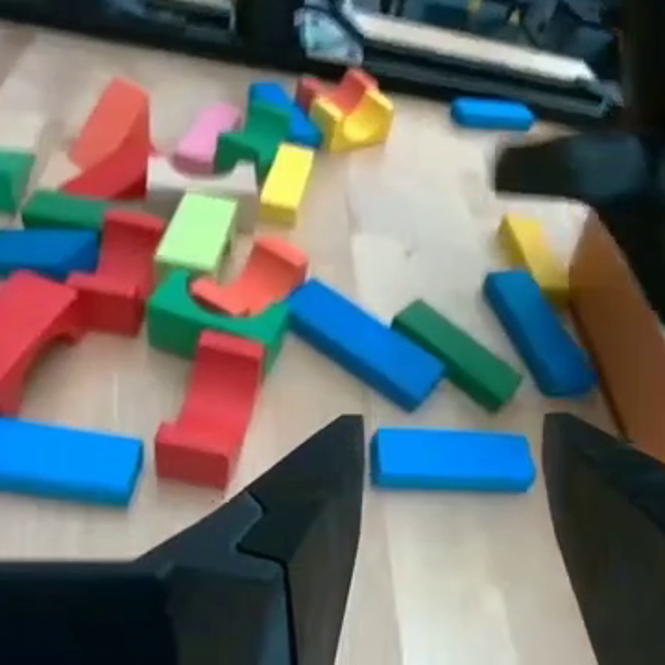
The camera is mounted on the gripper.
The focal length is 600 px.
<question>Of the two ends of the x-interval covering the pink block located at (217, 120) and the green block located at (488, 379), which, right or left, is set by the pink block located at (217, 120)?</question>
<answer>left</answer>
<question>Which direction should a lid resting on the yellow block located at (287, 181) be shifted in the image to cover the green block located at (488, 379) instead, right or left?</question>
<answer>right</answer>
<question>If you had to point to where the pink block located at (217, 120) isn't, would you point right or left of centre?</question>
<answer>right</answer>
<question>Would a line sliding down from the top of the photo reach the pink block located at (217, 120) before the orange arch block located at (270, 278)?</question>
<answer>yes</answer>
